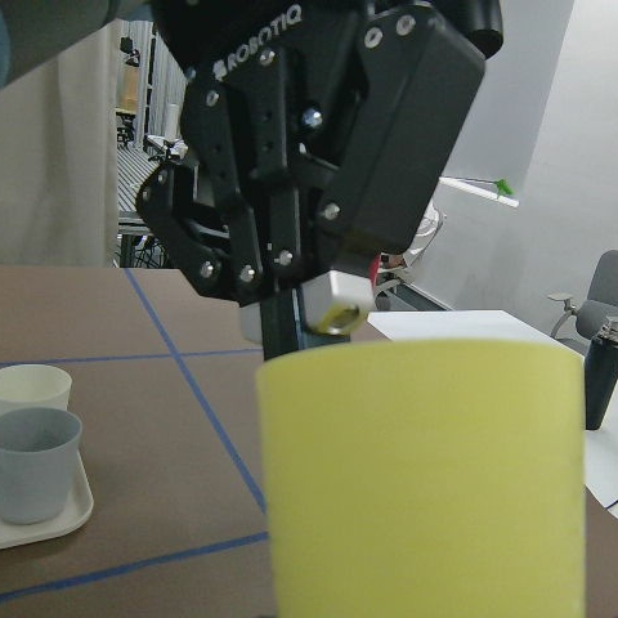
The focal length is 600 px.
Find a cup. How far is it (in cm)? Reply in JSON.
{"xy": [421, 478], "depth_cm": 10.7}
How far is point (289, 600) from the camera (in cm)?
12.3
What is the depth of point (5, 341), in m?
0.831
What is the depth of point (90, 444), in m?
0.659
